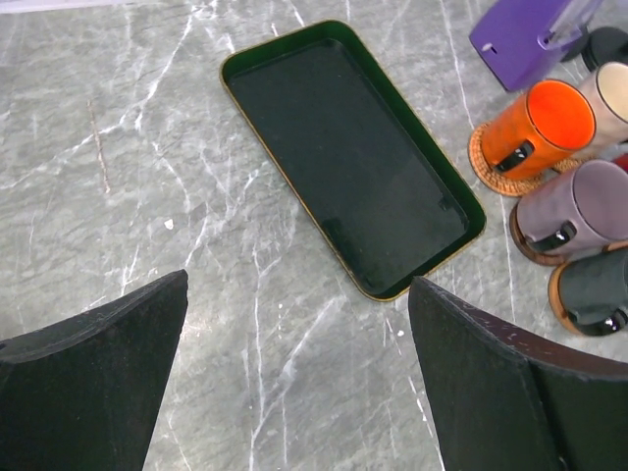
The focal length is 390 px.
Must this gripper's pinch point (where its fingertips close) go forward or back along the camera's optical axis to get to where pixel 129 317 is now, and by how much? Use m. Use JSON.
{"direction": "back", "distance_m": 0.047}

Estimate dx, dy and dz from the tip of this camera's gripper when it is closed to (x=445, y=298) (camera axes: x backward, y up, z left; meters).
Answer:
(0.035, 0.000, -0.046)

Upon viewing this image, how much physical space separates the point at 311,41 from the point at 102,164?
0.926 feet

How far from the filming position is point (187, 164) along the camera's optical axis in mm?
397

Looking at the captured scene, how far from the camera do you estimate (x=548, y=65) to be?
501mm

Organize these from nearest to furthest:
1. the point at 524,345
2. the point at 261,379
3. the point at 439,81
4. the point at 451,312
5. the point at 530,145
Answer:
the point at 524,345, the point at 451,312, the point at 261,379, the point at 530,145, the point at 439,81

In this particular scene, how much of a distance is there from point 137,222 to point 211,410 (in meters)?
0.189

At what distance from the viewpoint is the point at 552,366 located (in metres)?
0.063

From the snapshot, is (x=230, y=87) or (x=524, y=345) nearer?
(x=524, y=345)

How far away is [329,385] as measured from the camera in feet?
1.204

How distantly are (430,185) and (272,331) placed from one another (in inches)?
9.70

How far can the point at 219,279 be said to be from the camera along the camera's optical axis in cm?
37.2

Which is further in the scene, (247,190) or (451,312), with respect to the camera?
(247,190)

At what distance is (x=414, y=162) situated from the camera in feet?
1.496

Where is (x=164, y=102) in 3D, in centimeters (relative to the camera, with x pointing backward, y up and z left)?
(-41.0, 14.6, 15.9)

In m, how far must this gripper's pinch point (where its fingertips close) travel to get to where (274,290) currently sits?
0.236

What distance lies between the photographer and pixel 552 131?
0.443 meters

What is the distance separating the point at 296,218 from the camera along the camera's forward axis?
0.407 m

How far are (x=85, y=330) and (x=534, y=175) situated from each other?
50.4 centimetres

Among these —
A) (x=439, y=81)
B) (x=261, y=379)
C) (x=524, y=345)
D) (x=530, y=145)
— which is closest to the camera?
(x=524, y=345)

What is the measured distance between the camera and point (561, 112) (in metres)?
0.434

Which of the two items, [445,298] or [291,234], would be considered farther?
[291,234]

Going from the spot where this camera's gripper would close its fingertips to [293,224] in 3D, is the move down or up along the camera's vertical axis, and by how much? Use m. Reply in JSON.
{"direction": "up", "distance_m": 0.032}

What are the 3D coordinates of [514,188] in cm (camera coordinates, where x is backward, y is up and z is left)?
(-47.4, 6.1, -25.1)

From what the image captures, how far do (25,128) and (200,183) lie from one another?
176mm

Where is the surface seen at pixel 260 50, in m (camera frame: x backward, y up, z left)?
(-0.436, 0.214, 0.060)

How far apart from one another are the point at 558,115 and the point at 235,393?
46.1cm
